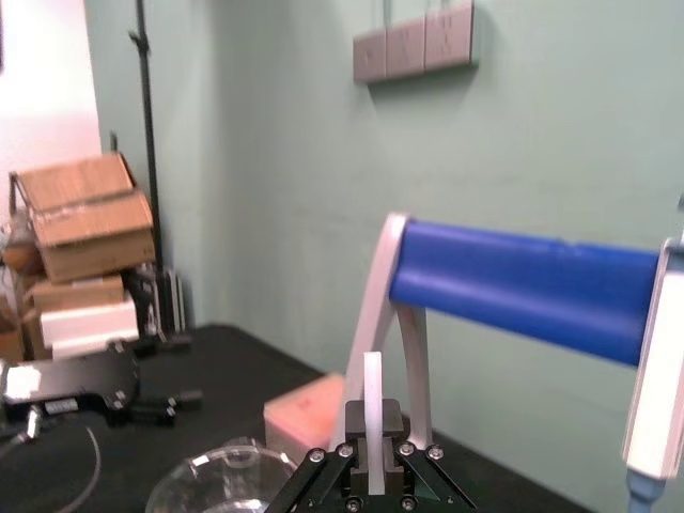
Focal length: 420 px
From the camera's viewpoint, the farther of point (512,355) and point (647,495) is point (512,355).
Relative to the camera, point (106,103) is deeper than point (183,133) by 57 cm.
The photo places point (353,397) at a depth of 36 cm.
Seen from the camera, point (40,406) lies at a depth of 34 cm.
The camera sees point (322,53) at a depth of 95 cm.
